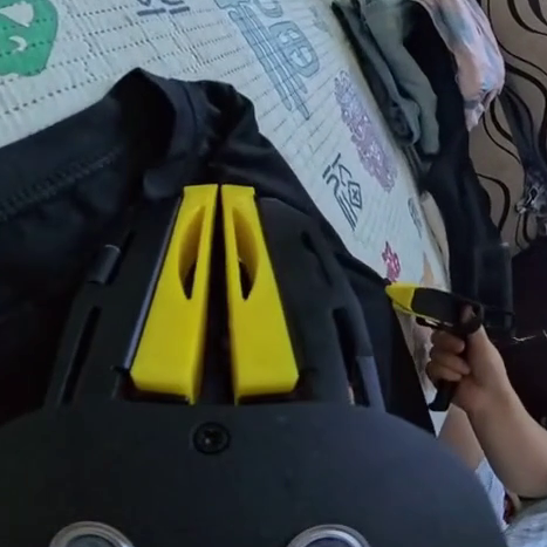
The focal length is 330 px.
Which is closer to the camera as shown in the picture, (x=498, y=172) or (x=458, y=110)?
(x=458, y=110)

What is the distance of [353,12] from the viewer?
40.0 cm

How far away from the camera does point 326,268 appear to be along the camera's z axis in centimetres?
9.1

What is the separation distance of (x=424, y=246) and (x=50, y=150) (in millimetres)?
474

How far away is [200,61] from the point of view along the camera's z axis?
16.6cm

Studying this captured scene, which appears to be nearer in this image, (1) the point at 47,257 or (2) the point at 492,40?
(1) the point at 47,257

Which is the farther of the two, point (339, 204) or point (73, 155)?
point (339, 204)

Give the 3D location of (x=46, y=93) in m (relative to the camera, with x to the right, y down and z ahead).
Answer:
(-0.091, -0.068, 0.096)

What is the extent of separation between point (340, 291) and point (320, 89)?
26.8 centimetres

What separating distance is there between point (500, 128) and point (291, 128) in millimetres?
671

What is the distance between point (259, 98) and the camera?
206 mm

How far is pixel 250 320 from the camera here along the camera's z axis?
78mm

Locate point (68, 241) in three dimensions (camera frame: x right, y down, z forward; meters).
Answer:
(-0.073, -0.008, 0.103)

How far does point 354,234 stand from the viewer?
0.935ft

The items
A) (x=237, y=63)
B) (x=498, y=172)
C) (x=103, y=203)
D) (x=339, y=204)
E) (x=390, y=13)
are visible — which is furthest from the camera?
(x=498, y=172)

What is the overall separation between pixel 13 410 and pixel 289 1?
0.414 m

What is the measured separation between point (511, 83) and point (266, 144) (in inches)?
29.06

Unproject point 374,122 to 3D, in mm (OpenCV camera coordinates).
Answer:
(141, -192, 398)

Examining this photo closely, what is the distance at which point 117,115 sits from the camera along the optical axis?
115mm

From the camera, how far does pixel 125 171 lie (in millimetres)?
119

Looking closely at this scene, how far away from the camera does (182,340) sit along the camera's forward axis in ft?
0.239

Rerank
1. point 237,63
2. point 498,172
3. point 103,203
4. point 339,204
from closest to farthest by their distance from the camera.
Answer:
point 103,203
point 237,63
point 339,204
point 498,172

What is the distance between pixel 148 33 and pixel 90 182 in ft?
0.329
